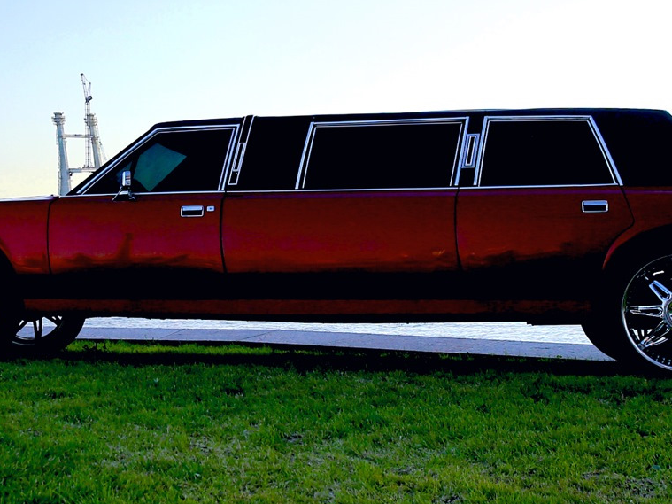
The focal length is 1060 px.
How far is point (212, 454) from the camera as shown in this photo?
4.70m

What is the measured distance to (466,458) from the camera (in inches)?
193

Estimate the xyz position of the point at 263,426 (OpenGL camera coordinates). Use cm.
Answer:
(-37, -87, -539)

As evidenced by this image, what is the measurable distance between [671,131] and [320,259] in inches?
103

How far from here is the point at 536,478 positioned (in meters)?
4.53

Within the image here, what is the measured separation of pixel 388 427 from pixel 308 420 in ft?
1.36

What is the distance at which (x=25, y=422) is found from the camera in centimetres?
528

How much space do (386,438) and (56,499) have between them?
1.93 meters

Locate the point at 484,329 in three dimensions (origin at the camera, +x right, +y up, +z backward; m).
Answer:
(2.33, -1.22, -17.99)

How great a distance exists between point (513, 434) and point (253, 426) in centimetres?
125

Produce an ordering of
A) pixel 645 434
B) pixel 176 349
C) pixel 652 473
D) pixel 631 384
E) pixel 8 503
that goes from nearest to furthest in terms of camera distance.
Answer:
pixel 8 503 < pixel 652 473 < pixel 645 434 < pixel 631 384 < pixel 176 349

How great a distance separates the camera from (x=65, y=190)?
837 centimetres

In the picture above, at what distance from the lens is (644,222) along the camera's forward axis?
303 inches

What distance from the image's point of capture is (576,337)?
49.5 feet

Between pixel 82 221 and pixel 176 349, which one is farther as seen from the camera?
pixel 176 349

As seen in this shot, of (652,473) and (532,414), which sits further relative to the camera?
(532,414)

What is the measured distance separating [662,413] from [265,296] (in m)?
2.80

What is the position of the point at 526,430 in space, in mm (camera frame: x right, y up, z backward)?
(905, -865, -5527)

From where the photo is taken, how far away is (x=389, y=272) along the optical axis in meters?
7.71

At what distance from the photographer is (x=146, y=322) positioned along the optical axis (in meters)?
13.0

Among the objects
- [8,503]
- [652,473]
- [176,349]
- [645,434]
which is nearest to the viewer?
[8,503]

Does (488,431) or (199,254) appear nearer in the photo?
(488,431)

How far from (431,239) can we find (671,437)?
2601 millimetres
